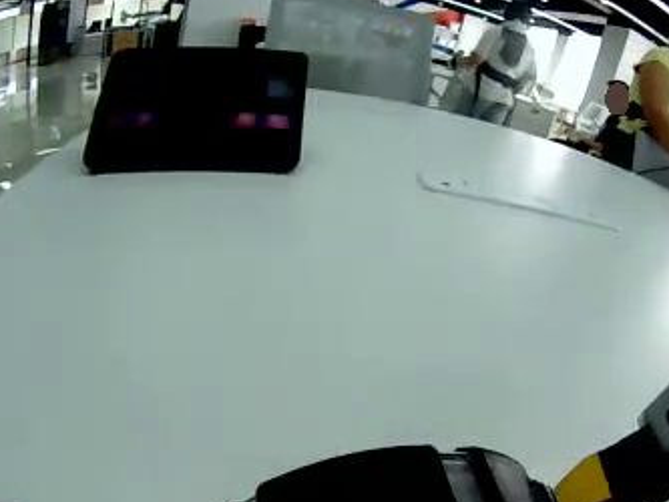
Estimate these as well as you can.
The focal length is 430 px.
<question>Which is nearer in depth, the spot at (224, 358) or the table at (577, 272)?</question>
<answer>The spot at (224, 358)</answer>
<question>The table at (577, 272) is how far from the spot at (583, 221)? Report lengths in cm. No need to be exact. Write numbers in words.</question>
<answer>Eighteen centimetres</answer>
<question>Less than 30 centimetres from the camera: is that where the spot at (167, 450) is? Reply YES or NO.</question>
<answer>YES</answer>
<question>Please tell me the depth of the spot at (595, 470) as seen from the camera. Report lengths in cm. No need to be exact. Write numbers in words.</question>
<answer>Twelve centimetres</answer>
